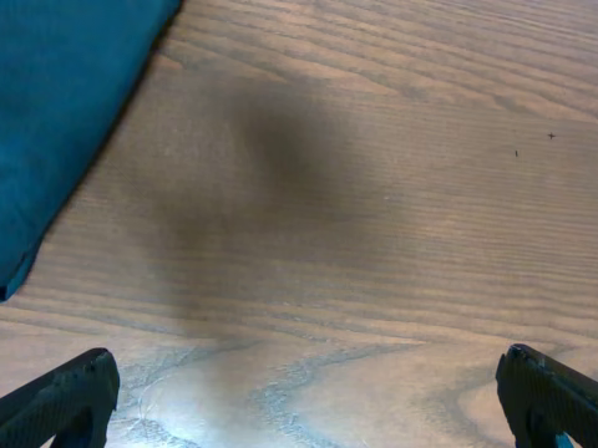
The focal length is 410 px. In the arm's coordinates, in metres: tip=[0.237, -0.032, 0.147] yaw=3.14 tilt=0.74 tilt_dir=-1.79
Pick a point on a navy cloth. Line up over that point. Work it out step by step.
Navy cloth: at (25, 66)
Spot straight below the gripper: (256, 346)
Gap right in the image ≈ -0.137 m
Gap up in the image ≈ 0.151 m
Image right, in the arm's axes = (cos(yaw), sin(yaw)) = (cos(3.14), sin(3.14)) = (-1.000, 0.002)
Image up, in the arm's axes = (-sin(yaw), cos(yaw)) = (-0.002, -1.000)
Move = gap right · image right + gap up · image up = -0.137 · (-1.000, 0.002) + 0.151 · (-0.002, -1.000) = (0.137, -0.151) m
Goal = tip + move = (0.237, -0.032) + (0.137, -0.151) = (0.374, -0.183) m
Distance to move = √(0.137² + (-0.151)²) = 0.204 m
Lined up before moving (within 0.02 m)? 0.204 ≥ 0.02, so no
